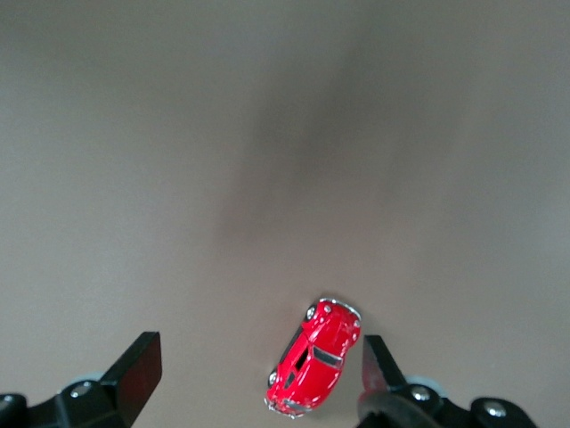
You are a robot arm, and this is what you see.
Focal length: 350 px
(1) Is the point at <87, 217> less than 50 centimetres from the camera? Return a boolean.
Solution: True
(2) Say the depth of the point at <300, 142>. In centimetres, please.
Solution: 24.0
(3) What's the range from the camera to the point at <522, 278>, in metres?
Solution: 0.281
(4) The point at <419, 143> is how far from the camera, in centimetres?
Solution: 25.1
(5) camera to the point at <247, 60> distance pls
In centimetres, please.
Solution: 22.6
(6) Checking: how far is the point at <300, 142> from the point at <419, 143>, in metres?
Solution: 0.089
